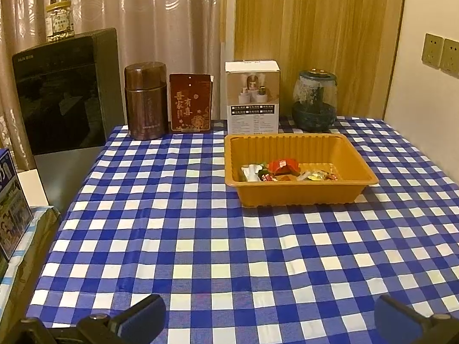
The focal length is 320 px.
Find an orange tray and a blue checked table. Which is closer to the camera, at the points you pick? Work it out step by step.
Orange tray: pixel (347, 151), depth ≈ 66.4 cm
Blue checked table: pixel (279, 249), depth ≈ 49.7 cm
Compare the depths: 49.7 < 66.4
Closer: blue checked table
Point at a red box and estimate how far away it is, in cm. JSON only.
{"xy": [190, 101], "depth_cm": 76.2}
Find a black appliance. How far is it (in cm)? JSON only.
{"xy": [65, 91], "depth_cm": 80.0}
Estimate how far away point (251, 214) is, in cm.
56.5
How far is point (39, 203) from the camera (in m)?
1.012
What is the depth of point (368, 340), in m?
0.367
